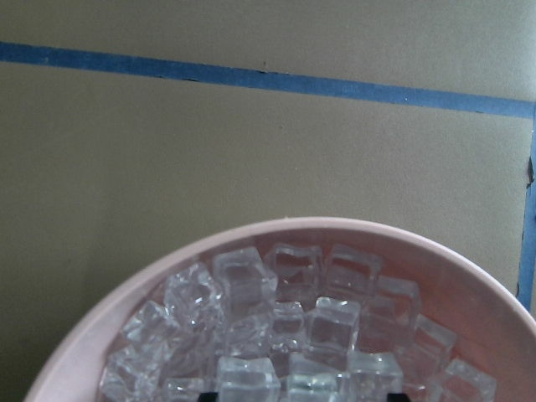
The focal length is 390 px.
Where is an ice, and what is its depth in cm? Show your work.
Pixel: (244, 380)
Edge pixels: (217, 379), (277, 379)
Span in pixels = 277 - 217 = 60 px
Real span ≈ 2.6 cm
Depth = focal length * real span / span in pixels = 390 * 2.6 / 60 = 16.9 cm
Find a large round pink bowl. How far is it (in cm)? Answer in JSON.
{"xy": [464, 299], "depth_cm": 15.6}
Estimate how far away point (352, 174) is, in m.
0.227
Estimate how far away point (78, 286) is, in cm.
21.5
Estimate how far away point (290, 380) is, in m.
0.162
